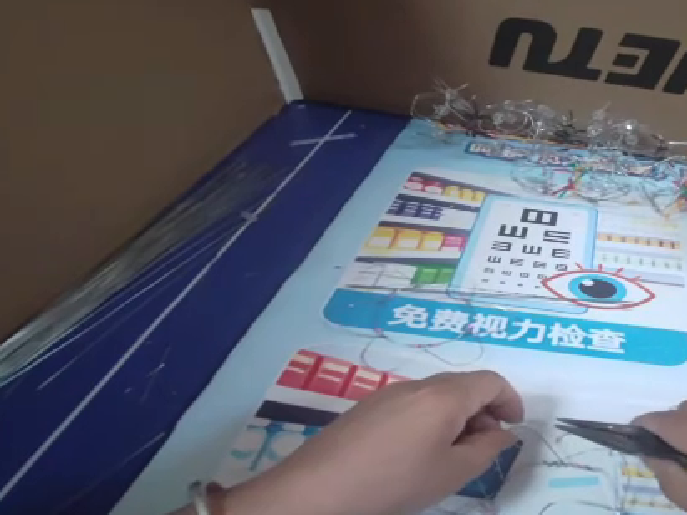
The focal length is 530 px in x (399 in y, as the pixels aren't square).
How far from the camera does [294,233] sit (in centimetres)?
46.6

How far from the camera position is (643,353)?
302mm

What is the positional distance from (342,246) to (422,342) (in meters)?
0.14

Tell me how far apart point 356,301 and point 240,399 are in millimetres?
107

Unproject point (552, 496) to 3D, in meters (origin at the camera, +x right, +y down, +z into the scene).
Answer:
(0.101, 0.165, 0.244)

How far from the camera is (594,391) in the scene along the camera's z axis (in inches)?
11.27

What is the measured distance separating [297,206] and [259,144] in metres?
0.13

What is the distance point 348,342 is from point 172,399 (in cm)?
10.3

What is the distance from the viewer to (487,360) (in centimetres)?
32.0

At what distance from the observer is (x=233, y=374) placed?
0.35m

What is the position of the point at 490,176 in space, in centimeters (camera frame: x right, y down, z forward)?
(13.5, -10.4, 50.0)

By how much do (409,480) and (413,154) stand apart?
0.43m

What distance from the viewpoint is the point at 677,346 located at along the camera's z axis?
0.30 metres

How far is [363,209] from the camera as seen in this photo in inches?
18.91

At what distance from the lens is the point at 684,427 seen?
0.19 meters

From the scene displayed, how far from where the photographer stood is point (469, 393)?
22.4cm

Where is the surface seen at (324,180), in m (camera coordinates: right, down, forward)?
(-0.012, -0.093, 0.530)
